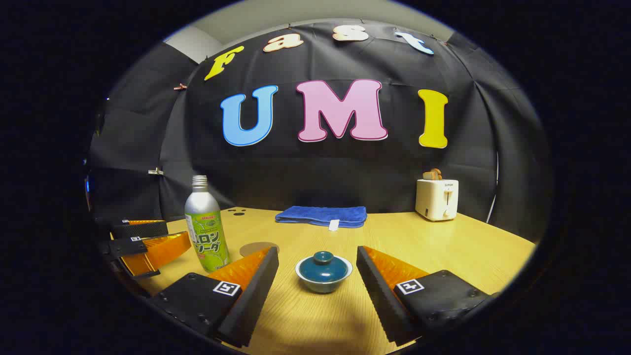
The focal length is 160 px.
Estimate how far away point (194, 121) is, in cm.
69.3
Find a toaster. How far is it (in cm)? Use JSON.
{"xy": [437, 198], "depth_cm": 44.5}
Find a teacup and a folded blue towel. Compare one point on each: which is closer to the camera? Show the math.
Teacup: at (324, 275), depth ≈ 17.0 cm
Folded blue towel: at (323, 216), depth ≈ 63.0 cm
Comparison: 17.0 < 63.0
Answer: teacup
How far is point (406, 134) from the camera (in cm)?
57.2
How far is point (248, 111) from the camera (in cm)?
64.7
